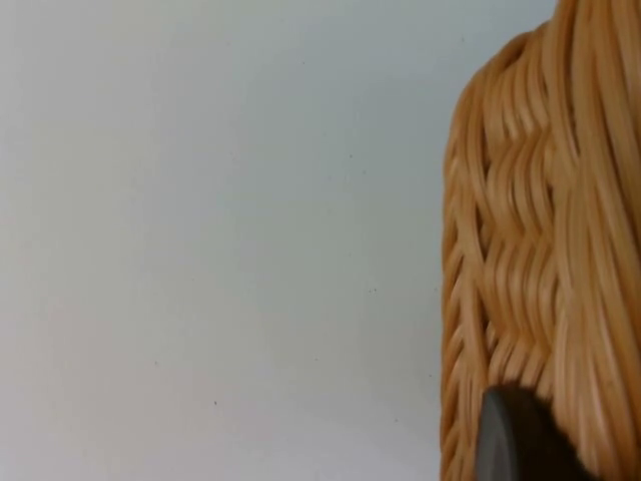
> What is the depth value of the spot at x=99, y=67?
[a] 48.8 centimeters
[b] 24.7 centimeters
b
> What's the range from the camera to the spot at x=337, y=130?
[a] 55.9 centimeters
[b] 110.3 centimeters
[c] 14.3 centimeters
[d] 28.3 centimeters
d
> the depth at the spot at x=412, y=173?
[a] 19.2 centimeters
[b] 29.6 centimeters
b
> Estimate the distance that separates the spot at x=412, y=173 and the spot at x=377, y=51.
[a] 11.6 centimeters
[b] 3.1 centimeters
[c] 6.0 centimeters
c
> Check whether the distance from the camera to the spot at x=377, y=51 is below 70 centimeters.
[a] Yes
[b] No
a
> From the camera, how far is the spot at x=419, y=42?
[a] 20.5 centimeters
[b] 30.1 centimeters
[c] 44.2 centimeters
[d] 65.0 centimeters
b
